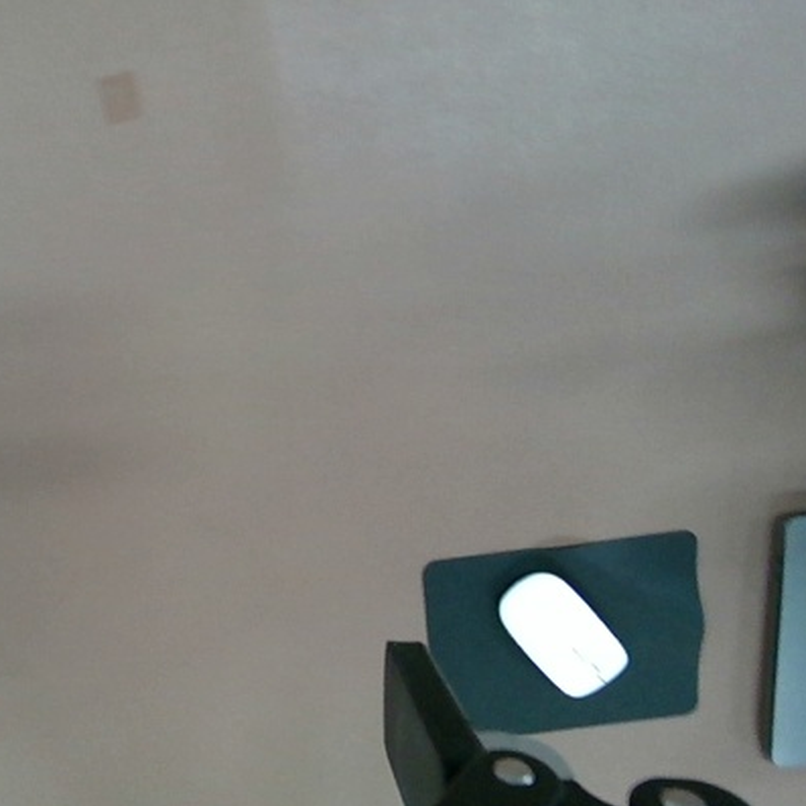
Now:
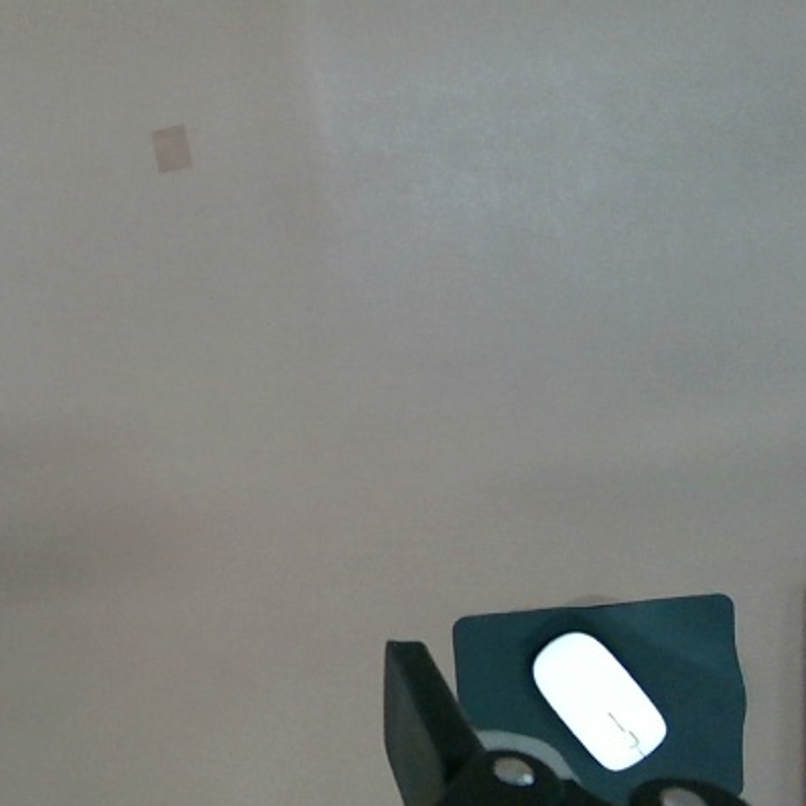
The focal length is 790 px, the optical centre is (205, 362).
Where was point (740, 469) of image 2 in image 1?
[709, 410]
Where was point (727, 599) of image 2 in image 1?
[691, 535]
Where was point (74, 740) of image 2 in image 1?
[56, 687]
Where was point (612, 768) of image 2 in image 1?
[573, 695]
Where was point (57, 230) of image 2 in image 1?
[5, 189]
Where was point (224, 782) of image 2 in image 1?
[203, 720]
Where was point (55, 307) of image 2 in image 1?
[9, 270]
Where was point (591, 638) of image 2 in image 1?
[557, 577]
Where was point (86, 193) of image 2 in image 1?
[33, 149]
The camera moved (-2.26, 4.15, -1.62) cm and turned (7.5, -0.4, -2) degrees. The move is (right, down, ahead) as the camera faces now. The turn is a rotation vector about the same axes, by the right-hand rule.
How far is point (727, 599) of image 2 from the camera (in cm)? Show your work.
In image 1: (691, 535)
Lens distortion: small
Corrected for the turn = (691, 535) rotated by (-7.5, 0.4, 2) degrees = (710, 666)
Disparity in y = 666 - 599 = 67 px
Pixels from centre = 666 - 362 = 304 px
Depth = (focal length · move down - pixels from centre · move ahead) / disparity = (790 · 4.15 - 304 · (-1.62)) / 67 = (3278.5 - (-492.48)) / 67 = 3770.98 / 67 = 56.3 cm
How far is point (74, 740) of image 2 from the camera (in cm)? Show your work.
In image 1: (56, 687)
Lens distortion: small
Corrected for the turn = (56, 687) rotated by (-7.5, 0.4, 2) degrees = (38, 809)
Disparity in y = 809 - 740 = 69 px
Pixels from centre = 809 - 362 = 447 px
Depth = (focal length · move down - pixels from centre · move ahead) / disparity = (790 · 4.15 - 447 · (-1.62)) / 69 = (3278.5 - (-724.14)) / 69 = 4002.64 / 69 = 58.0 cm
